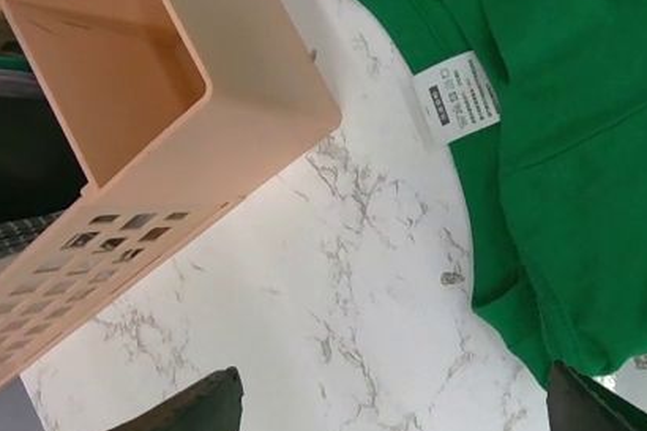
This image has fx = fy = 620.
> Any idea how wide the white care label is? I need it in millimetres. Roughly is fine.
28
